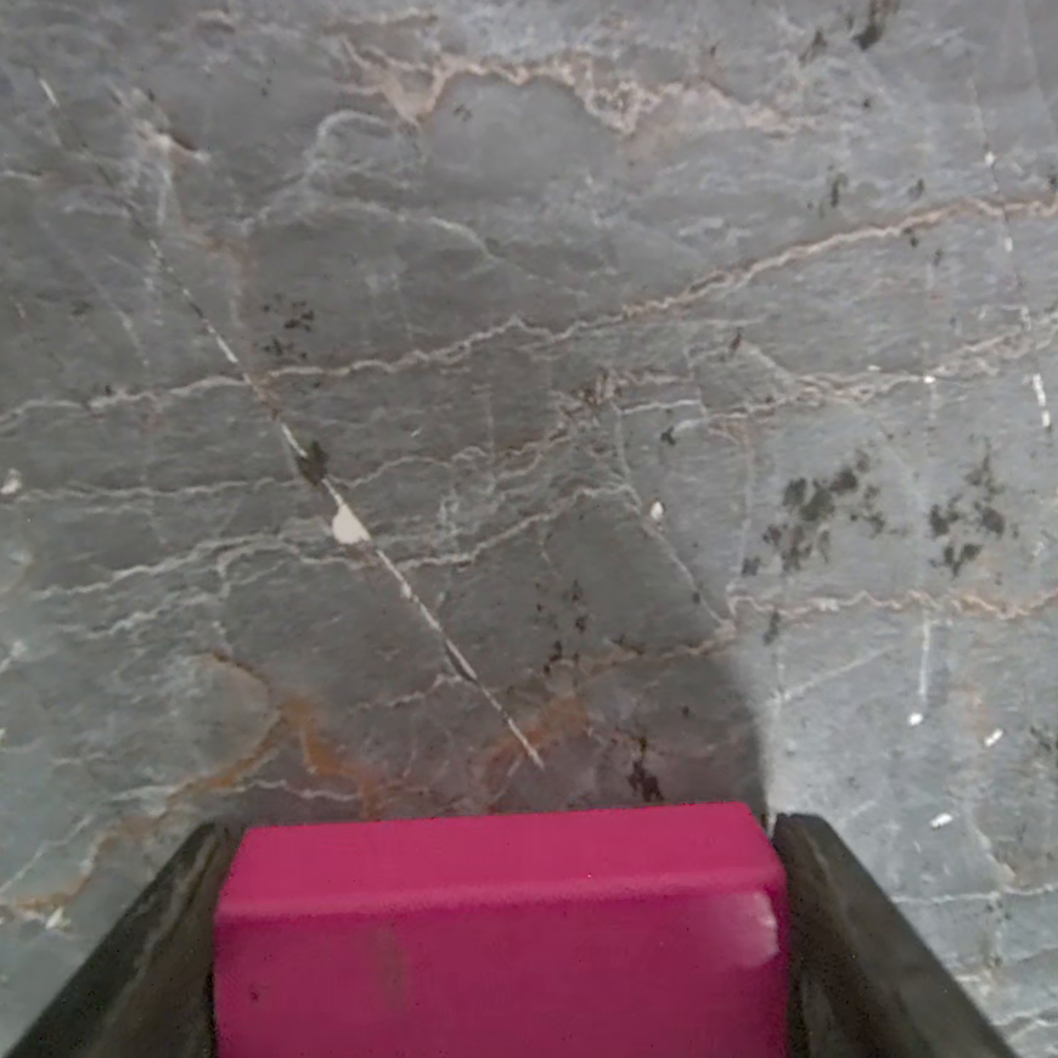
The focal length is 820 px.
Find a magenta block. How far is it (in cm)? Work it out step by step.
Position in the image: (477, 980)
Edge pixels: (215, 1001), (786, 971)
Apparent size = √((786 − 215)² + (1001 − 971)²) = 572 px
Actual size ≈ 5.9 cm
Depth = focal length × actual size ÷ apparent size = 820 × 5.9 ÷ 572 = 8.5 cm
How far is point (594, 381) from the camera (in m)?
0.09
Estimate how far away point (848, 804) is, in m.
0.10
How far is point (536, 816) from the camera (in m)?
0.10
